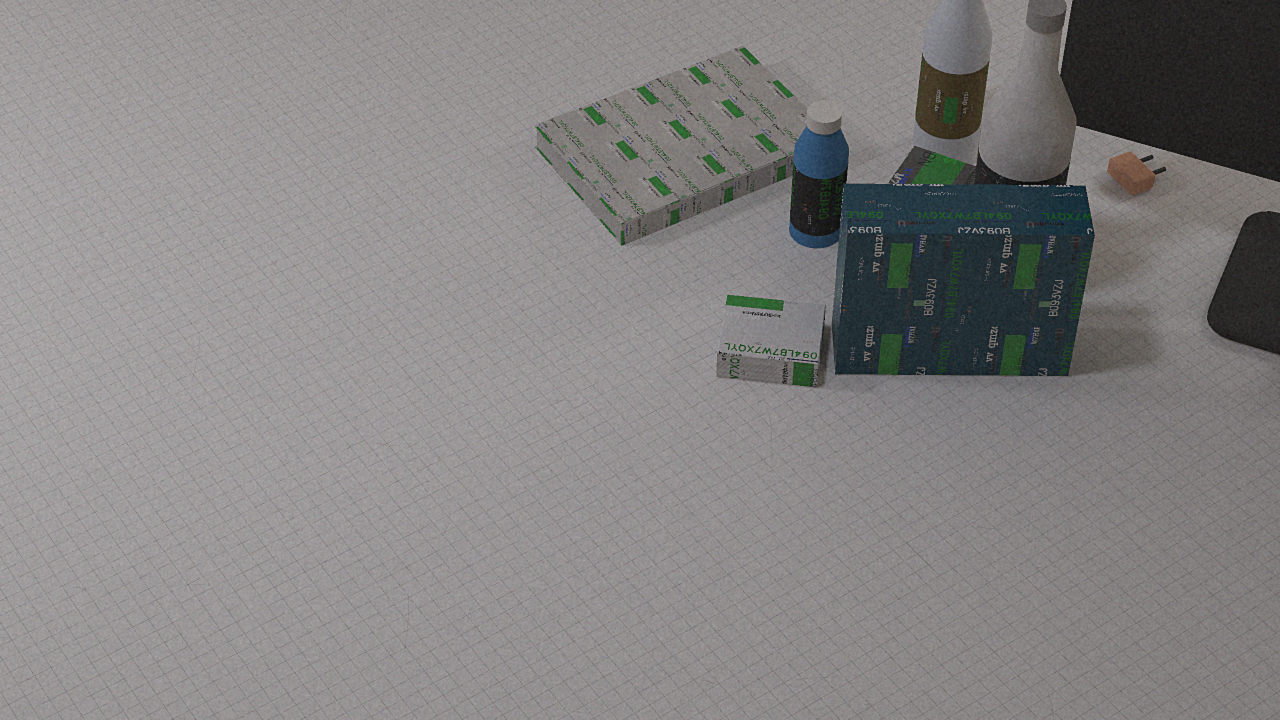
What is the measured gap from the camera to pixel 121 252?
2108mm

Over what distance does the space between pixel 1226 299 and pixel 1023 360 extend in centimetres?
20.4

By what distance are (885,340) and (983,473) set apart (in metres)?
0.139

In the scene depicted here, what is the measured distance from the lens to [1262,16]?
6.240 feet

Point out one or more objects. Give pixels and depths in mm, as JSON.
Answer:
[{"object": "bottle", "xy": [819, 177], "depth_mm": 2055}]

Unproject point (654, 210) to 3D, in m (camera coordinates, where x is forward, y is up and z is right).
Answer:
(2.111, 0.132, 0.013)

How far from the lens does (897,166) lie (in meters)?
2.192

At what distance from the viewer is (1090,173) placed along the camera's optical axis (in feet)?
7.172

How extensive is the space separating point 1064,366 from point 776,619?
0.361 meters

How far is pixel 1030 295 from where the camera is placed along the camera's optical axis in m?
1.937

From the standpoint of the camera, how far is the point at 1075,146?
2213 mm

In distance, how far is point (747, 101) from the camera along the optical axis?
221.6cm

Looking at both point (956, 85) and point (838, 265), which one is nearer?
point (838, 265)

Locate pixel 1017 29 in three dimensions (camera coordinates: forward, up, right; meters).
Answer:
(2.336, 0.324, 0.370)

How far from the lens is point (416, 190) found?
85.30 inches

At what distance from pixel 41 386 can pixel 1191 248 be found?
3.297 ft

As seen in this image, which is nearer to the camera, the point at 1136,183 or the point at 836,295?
the point at 836,295

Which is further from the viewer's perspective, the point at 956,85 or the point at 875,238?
the point at 956,85
